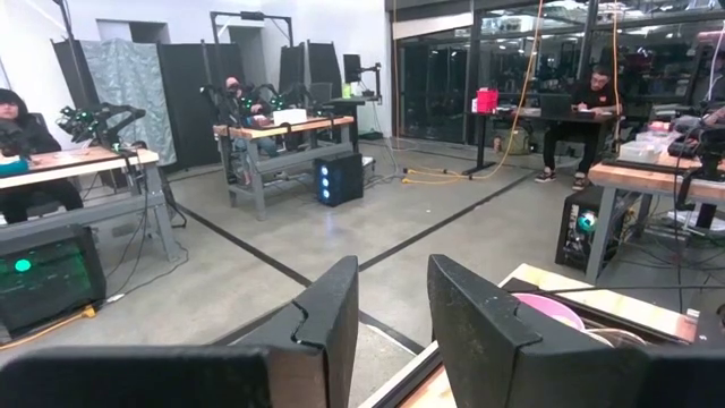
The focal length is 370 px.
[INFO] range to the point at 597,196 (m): 2.38
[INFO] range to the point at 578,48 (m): 4.42
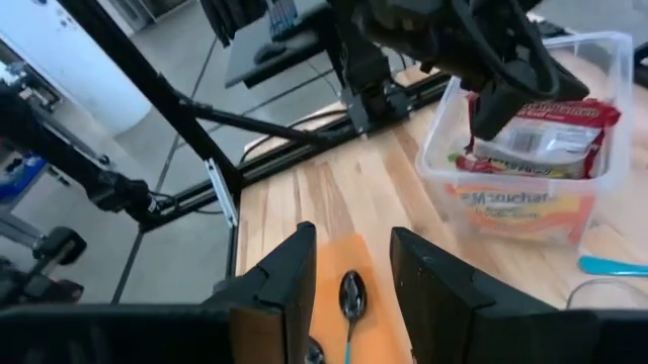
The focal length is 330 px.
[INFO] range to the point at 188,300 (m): 1.83
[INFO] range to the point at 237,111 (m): 3.19
